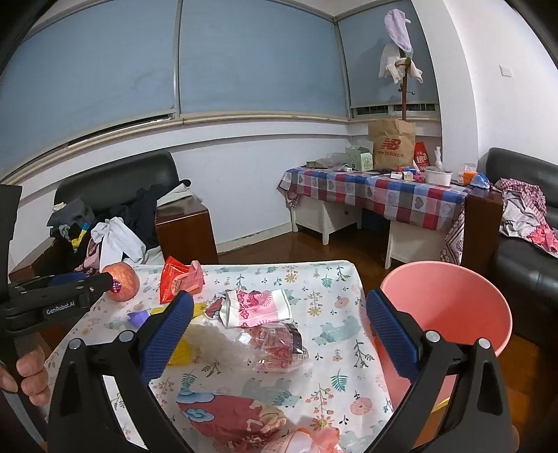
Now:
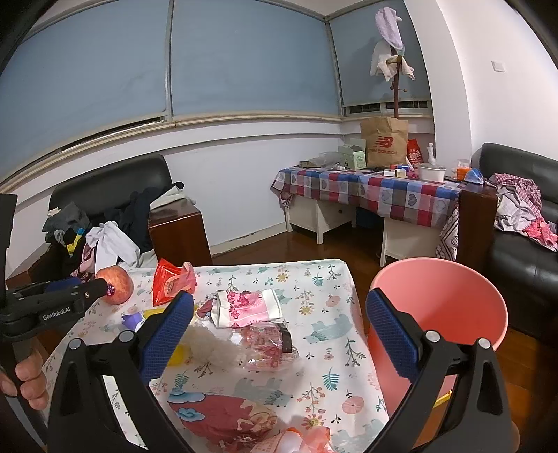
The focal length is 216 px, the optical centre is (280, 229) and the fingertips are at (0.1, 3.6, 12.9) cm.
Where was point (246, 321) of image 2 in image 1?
[256, 321]
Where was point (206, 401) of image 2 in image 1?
[215, 401]
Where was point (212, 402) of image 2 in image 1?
[222, 403]
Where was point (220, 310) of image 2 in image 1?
[229, 310]
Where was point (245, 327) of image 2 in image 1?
[254, 327]
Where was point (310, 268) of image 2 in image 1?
[319, 269]
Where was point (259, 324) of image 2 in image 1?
[269, 325]
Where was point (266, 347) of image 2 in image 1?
[276, 348]
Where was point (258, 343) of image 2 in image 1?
[269, 343]
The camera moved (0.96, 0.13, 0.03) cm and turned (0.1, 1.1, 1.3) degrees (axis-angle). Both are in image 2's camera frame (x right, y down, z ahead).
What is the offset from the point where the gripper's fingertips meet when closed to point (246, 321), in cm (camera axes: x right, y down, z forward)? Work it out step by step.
Match in image 1: (256, 321)
Lens distortion: small
Without the rotation = (256, 321) rotated by (-0.1, -1.1, -1.3) degrees = (254, 322)
Disparity in x = 254 - 246 = 8 px, too small to triangulate
Depth by eye ~ 25.6 cm
Right of the camera ~ -4.3 cm
Down from the camera ~ 11.7 cm
From the fingertips = (right, down, depth) - fingertips = (-4.3, 11.7, 25.6) - (0.1, 3.6, 12.9) = (-4.4, 8.1, 12.7) cm
Between the fingers? no
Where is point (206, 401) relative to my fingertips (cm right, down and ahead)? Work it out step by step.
Match in image 1: (215, 401)
Lens distortion: too large to triangulate
Depth by eye ~ 13.9 cm
Right of the camera ~ -6.6 cm
Down from the camera ~ 15.4 cm
From the fingertips = (right, down, depth) - fingertips = (-6.6, 15.4, 13.9) - (0.1, 3.6, 12.9) = (-6.7, 11.8, 1.0) cm
Between the fingers? no
